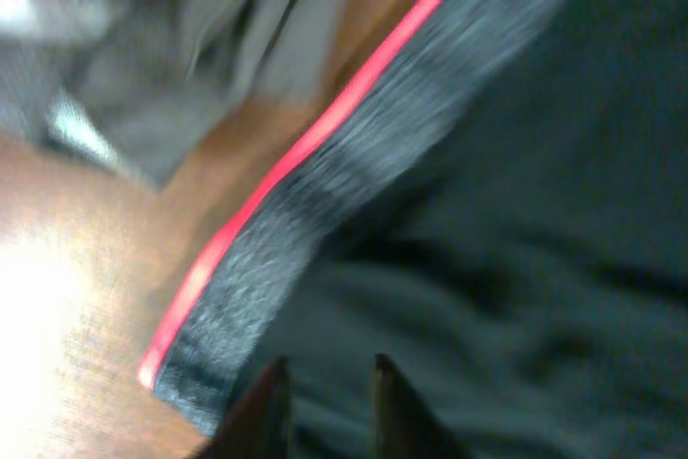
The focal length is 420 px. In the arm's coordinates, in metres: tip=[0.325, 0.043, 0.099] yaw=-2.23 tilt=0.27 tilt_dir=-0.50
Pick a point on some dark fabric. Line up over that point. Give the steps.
Dark fabric: at (474, 33)
Where the gripper would land: (343, 257)
Gap right in the image ≈ 0.056 m
Gap up in the image ≈ 0.102 m
Image right, in the arm's axes = (cos(yaw), sin(yaw)) = (cos(-2.23), sin(-2.23)) = (-0.612, -0.790)
Image up, in the arm's axes = (-sin(yaw), cos(yaw)) = (0.790, -0.612)
Move = gap right * image right + gap up * image up = 0.056 * (-0.612, -0.790) + 0.102 * (0.790, -0.612) = (0.046, -0.107) m
Goal = tip + move = (0.325, 0.043) + (0.046, -0.107) = (0.371, -0.064) m
Distance to move = sqrt(0.046^2 + (-0.107)^2) = 0.116 m
Lined up already (within 0.02 m)? 0.116 >= 0.02, so no
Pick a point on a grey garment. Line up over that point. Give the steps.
Grey garment: at (122, 96)
Where the gripper would land: (343, 257)
Gap right in the image ≈ -0.082 m
Gap up in the image ≈ 0.070 m
Image right, in the arm's axes = (cos(yaw), sin(yaw)) = (cos(-2.23), sin(-2.23)) = (-0.612, -0.790)
Image up, in the arm's axes = (-sin(yaw), cos(yaw)) = (0.790, -0.612)
Move = gap right * image right + gap up * image up = -0.082 * (-0.612, -0.790) + 0.070 * (0.790, -0.612) = (0.105, 0.022) m
Goal = tip + move = (0.325, 0.043) + (0.105, 0.022) = (0.430, 0.065) m
Distance to move = sqrt(0.105^2 + 0.022^2) = 0.107 m
Lined up already (within 0.02 m)? 0.107 >= 0.02, so no
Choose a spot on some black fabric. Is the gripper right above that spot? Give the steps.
Black fabric: at (533, 272)
Where the gripper would land: (343, 257)
Gap right in the image ≈ 0.093 m
Gap up in the image ≈ -0.006 m
Image right, in the arm's axes = (cos(yaw), sin(yaw)) = (cos(-2.23), sin(-2.23)) = (-0.612, -0.790)
Image up, in the arm's axes = (-sin(yaw), cos(yaw)) = (0.790, -0.612)
Move = gap right * image right + gap up * image up = 0.093 * (-0.612, -0.790) + (-0.006) * (0.790, -0.612) = (-0.062, -0.070) m
Goal = tip + move = (0.325, 0.043) + (-0.062, -0.070) = (0.263, -0.027) m
Distance to move = sqrt((-0.062)^2 + (-0.070)^2) = 0.094 m
Lined up (within 0.02 m)? 0.094 >= 0.02, so no
